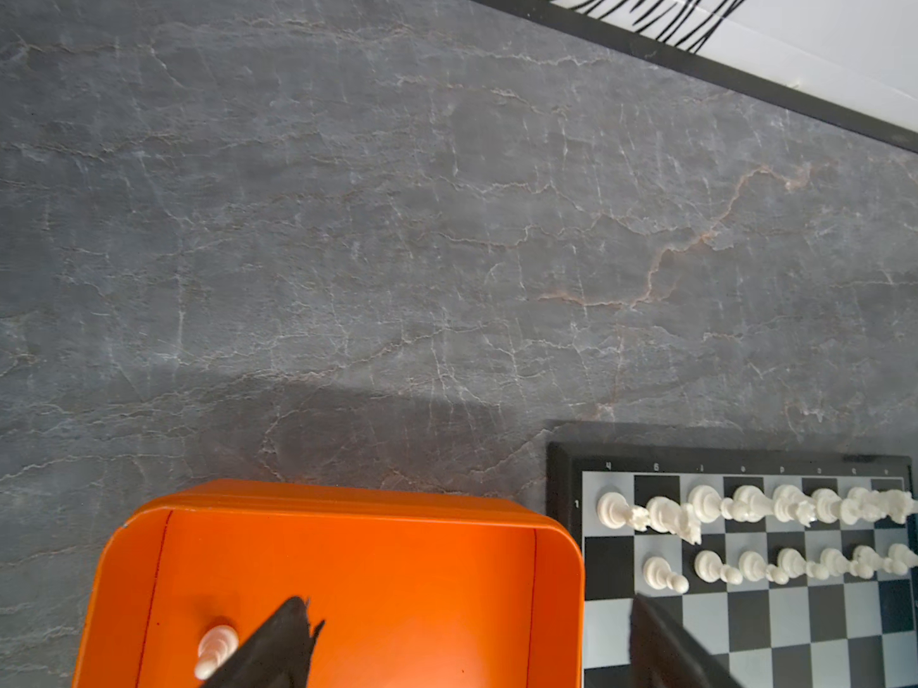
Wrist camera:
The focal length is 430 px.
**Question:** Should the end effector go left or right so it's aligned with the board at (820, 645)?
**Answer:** right

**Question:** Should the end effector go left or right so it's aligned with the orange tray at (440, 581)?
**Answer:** left

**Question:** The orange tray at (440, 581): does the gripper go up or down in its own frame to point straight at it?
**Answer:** down

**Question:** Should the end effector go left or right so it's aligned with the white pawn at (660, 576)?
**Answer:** right

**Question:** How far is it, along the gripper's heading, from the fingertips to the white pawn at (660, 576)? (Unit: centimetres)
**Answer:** 9.9

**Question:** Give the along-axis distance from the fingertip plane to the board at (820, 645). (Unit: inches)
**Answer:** 4.0

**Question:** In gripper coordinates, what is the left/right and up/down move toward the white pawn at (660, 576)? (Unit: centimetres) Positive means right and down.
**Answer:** 10.5, 11.0

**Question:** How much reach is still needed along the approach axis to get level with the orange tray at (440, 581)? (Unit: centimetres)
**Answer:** 9.2

